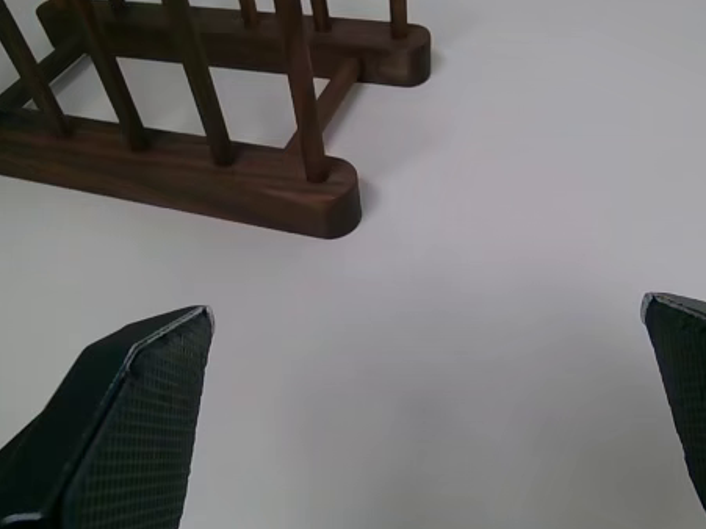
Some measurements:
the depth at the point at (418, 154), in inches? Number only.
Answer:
10.2
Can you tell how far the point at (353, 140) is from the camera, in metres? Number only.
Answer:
0.270
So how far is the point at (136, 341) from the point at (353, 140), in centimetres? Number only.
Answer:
20.5
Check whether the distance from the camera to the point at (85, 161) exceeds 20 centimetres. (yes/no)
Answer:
Yes
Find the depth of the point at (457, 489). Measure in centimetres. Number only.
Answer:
16.3
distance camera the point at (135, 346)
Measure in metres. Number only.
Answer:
0.076
